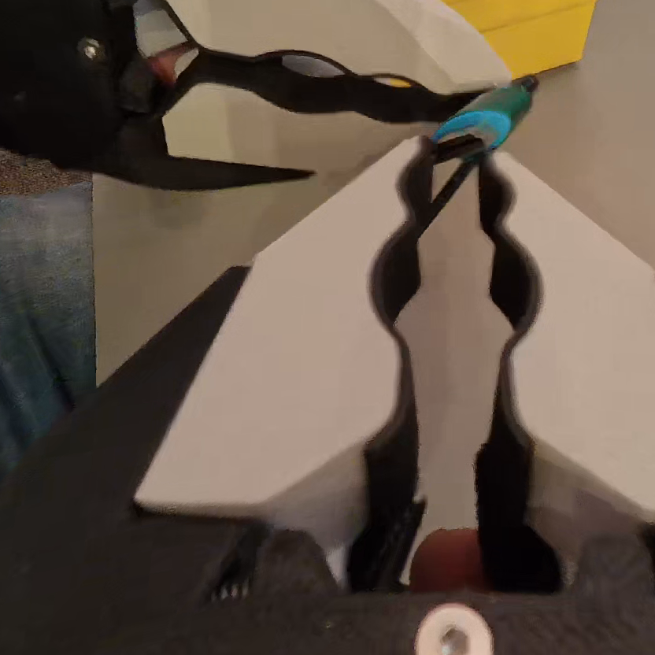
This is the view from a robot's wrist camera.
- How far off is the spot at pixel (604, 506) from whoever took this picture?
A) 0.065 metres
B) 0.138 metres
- A
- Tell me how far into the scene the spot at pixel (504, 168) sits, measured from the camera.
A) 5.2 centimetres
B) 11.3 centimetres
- B
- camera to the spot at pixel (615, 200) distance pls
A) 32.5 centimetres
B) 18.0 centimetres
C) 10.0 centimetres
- A
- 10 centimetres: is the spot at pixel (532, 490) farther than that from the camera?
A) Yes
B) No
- B
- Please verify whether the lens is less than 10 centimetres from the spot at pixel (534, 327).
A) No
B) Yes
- B
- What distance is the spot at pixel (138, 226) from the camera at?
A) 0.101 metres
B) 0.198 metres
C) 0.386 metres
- C
